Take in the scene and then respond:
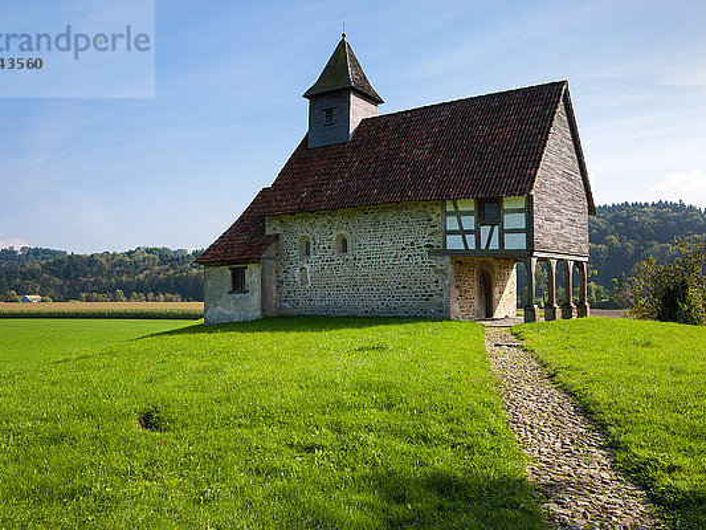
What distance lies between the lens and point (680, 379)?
948 centimetres

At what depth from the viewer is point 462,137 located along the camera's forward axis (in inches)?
856

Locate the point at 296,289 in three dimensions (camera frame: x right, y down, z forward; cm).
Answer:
(-253, 109, 2440)

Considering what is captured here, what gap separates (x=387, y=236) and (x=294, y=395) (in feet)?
44.1

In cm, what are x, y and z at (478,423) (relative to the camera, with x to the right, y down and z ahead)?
(175, 220, 764)

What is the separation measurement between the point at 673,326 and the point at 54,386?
18.0 m

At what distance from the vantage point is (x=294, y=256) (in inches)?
964

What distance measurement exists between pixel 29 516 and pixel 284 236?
19484 mm

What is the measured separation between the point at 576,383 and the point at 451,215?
38.1ft

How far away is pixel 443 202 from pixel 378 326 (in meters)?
5.64

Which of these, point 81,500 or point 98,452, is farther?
point 98,452

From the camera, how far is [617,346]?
13133 mm

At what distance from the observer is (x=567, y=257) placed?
21854 mm

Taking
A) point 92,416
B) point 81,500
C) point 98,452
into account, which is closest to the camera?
point 81,500

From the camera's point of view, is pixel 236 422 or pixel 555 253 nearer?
pixel 236 422

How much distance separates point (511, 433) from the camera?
24.3 ft

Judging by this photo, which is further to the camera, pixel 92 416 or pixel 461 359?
pixel 461 359

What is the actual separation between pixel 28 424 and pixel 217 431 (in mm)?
3063

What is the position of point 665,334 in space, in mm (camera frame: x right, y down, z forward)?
(8733, 1940, 15331)

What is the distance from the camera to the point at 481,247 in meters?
20.0

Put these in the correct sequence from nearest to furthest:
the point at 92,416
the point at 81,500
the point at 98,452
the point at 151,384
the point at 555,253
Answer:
the point at 81,500, the point at 98,452, the point at 92,416, the point at 151,384, the point at 555,253

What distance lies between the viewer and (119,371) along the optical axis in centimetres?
1202

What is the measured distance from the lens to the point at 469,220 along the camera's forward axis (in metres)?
20.2
